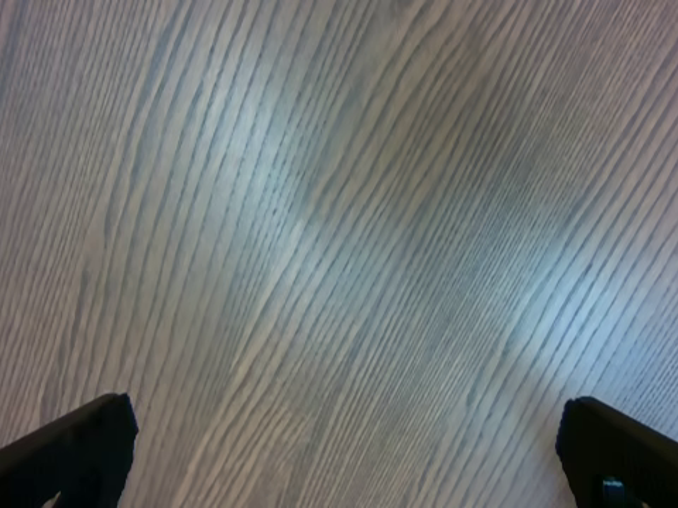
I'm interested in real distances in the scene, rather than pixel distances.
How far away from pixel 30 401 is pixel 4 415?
0.024m

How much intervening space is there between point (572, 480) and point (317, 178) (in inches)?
9.35

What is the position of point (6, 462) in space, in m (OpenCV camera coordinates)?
(-0.046, 0.029, 0.064)

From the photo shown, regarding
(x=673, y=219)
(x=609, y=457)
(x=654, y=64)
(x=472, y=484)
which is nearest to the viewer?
(x=609, y=457)

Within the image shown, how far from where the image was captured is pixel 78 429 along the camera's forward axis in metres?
0.077

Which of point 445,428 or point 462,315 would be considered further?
point 445,428

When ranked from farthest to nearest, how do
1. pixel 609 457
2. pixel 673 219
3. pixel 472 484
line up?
1. pixel 472 484
2. pixel 673 219
3. pixel 609 457

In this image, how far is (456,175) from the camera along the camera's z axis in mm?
297

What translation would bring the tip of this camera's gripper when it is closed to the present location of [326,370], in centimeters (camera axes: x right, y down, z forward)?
(-1.0, 5.0, 23.8)

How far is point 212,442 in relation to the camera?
350 mm

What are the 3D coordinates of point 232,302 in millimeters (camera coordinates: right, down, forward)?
(-74, 34, 321)

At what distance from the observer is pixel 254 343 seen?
1.079 feet

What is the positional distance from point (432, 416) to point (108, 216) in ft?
0.888

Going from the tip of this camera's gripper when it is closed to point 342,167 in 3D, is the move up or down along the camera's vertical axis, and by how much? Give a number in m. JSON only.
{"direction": "up", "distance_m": 0.091}

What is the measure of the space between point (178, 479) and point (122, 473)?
30.9 cm

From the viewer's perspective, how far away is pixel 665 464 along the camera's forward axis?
0.064 m

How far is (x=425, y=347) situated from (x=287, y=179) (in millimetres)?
153

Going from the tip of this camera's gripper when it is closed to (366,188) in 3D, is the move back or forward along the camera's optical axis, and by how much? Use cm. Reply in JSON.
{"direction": "forward", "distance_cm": 20.5}

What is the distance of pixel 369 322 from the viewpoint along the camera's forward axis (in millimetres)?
323

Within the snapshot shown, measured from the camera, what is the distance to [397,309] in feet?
1.052

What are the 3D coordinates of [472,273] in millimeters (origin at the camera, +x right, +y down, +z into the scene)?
(92, 13, 313)

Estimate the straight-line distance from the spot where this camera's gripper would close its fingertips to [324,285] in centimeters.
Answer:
22.3

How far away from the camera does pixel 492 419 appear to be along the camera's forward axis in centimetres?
34.1

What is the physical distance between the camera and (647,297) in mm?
315

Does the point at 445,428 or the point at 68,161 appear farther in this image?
the point at 445,428

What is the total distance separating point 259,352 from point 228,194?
0.376 feet

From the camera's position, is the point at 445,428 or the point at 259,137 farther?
the point at 445,428
